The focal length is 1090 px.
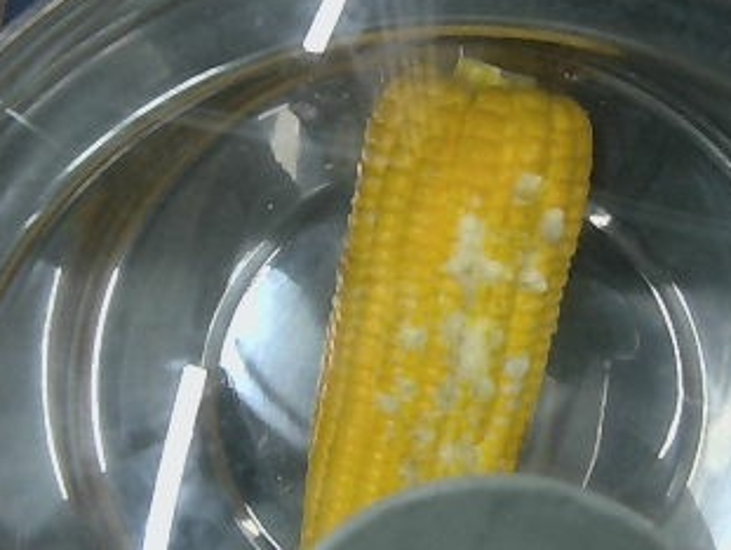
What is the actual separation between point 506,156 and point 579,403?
0.331 feet

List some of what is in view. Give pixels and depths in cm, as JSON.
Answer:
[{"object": "corn", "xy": [443, 302], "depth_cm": 22.9}]

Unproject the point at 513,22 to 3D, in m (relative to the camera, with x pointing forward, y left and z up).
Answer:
(0.192, -0.026, 0.045)

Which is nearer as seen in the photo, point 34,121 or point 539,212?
point 34,121

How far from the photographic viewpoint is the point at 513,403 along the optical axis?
23.8 centimetres

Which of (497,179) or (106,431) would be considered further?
(106,431)

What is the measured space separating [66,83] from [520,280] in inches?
3.88

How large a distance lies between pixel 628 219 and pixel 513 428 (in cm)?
6.9

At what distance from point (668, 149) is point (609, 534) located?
0.397ft

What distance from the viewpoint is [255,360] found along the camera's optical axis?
299 mm

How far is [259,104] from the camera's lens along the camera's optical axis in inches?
8.98

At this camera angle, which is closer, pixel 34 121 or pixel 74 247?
pixel 34 121

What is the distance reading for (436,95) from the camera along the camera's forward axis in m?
0.224

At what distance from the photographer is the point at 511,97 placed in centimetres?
22.2

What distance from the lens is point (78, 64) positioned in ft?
0.627

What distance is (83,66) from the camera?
0.191 meters

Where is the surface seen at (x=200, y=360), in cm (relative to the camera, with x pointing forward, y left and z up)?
(29.5, 4.4, -2.3)

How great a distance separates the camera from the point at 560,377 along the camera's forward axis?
29.8cm
